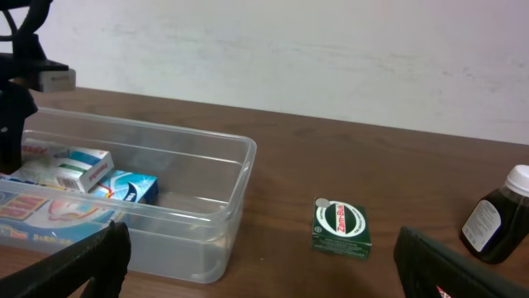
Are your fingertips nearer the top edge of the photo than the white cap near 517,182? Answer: No.
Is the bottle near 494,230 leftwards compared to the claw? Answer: no
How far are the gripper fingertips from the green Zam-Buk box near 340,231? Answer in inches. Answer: Something like 8.7 in.
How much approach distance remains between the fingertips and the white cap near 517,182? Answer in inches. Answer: The white cap near 517,182: 6.2 in.
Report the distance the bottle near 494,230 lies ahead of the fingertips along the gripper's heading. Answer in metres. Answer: It's 0.151 m.
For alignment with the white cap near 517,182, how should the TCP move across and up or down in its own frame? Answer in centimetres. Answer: It's 25.5 cm right and 7.1 cm down in the gripper's frame.
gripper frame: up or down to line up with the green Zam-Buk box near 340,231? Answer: Move down.
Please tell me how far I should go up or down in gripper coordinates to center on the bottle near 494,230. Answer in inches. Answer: The up/down move of the end effector in its own frame that lines it up with the bottle near 494,230 is 5.0 in down.
